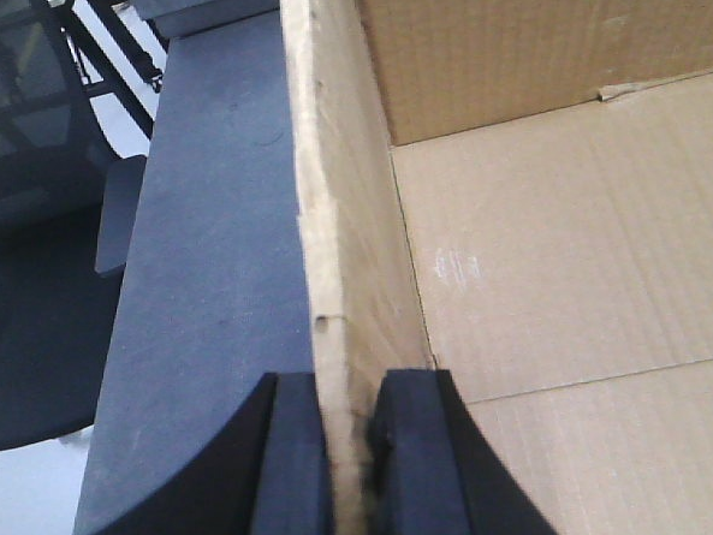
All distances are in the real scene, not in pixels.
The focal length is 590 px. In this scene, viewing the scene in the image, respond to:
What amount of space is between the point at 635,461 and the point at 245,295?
14.50 inches

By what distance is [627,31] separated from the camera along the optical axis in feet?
0.964

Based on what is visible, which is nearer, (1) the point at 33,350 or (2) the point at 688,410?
(2) the point at 688,410

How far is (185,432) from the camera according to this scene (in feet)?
1.605

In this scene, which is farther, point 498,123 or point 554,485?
point 498,123

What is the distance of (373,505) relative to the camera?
9.0 centimetres

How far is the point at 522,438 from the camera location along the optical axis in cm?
26.7

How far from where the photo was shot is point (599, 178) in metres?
0.316

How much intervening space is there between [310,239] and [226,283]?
47.8cm

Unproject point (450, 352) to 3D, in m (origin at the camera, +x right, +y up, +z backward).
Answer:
(0.046, -0.042, -0.294)

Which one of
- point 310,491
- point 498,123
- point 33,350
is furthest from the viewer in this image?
point 33,350

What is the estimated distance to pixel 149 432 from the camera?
19.76 inches

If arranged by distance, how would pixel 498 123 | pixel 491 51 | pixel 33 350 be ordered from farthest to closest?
1. pixel 33 350
2. pixel 498 123
3. pixel 491 51

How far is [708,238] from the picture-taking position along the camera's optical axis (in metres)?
0.298

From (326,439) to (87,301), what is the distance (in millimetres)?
1129

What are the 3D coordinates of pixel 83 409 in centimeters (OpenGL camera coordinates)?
(-45.2, -23.5, -99.5)

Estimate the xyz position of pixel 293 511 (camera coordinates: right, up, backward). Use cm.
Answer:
(-0.8, -3.0, -7.6)

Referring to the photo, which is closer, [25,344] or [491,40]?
[491,40]

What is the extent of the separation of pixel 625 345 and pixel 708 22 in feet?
0.533

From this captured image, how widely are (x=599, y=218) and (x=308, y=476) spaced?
26.6cm

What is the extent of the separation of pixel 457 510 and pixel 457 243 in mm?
252

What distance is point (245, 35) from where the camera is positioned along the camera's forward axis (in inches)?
31.20

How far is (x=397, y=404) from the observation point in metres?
0.093
